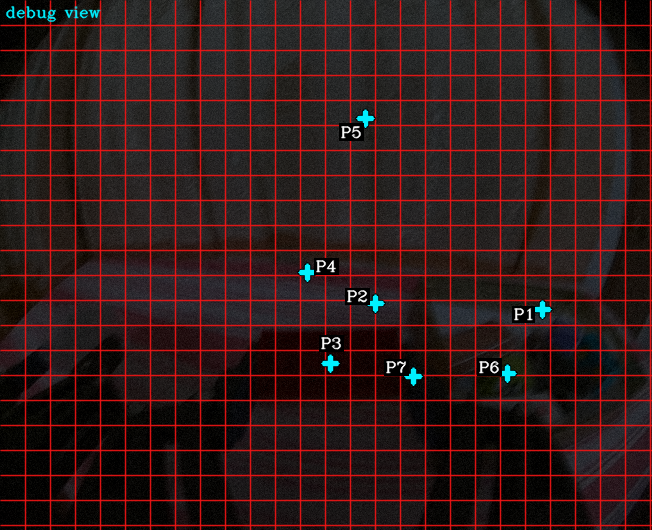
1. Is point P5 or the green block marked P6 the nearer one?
the green block marked P6
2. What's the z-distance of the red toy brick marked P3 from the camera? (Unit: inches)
3.9 inches
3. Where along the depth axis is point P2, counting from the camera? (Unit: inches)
11.8 inches
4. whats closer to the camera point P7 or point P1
point P7
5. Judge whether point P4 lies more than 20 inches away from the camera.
nope
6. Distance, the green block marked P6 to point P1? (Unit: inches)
7.9 inches
